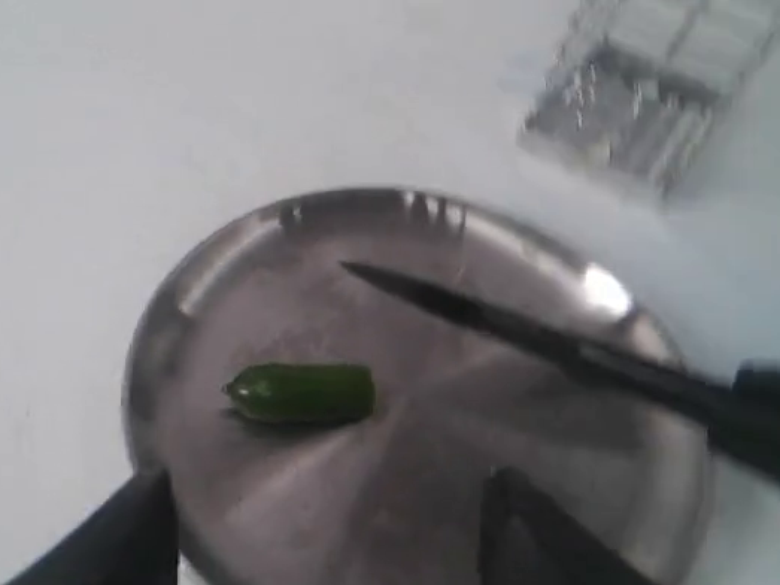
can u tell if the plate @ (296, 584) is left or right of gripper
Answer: Left.
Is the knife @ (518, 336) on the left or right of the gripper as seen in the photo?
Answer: Right.
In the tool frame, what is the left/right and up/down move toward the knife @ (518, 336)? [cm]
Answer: 9 cm to the right; 6 cm down.
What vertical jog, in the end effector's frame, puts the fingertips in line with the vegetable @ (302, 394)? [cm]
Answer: 6 cm down.
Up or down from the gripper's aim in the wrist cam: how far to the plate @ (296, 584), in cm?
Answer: 12 cm down.
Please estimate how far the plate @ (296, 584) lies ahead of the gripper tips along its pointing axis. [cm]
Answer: Roughly 13 cm.
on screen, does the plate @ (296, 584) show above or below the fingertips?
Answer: Below.
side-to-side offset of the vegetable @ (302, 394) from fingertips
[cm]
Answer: 1 cm to the left.
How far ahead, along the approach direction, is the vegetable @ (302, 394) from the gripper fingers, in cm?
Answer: Roughly 17 cm.
